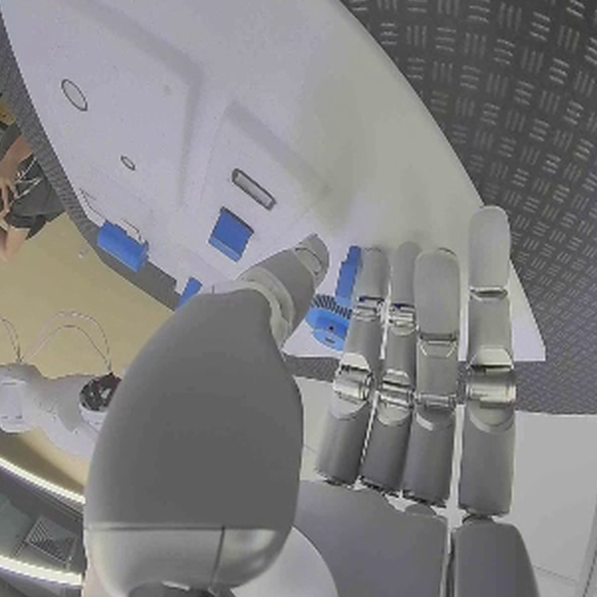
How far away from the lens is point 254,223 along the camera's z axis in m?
0.152

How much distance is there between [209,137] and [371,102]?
7.9 centimetres

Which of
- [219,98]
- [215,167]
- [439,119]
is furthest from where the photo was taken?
[215,167]

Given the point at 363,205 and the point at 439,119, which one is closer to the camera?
the point at 439,119

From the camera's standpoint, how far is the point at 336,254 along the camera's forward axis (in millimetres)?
157

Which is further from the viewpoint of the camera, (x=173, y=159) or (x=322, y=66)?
(x=173, y=159)

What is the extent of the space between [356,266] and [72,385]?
0.435 metres

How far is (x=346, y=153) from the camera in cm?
10.3

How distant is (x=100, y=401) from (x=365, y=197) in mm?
376

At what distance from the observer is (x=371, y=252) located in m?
0.137

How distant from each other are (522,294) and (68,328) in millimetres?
1699

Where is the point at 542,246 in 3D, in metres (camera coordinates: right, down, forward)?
(0.105, -0.021, 0.088)

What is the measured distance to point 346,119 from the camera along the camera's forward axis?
3.62 inches

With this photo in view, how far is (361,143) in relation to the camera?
0.319 ft

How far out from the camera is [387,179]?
0.104m

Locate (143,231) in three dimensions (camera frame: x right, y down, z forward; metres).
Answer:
(-0.138, -0.050, 0.219)

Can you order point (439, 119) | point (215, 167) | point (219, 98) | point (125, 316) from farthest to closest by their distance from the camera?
point (125, 316) > point (215, 167) > point (219, 98) > point (439, 119)

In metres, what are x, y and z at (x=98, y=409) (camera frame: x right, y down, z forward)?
(-0.267, 0.112, 0.288)

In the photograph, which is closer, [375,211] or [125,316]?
[375,211]

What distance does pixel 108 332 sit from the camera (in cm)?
123.1

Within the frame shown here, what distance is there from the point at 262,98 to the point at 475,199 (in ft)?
0.292

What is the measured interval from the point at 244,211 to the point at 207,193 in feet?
0.079

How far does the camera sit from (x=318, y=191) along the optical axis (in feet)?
0.386
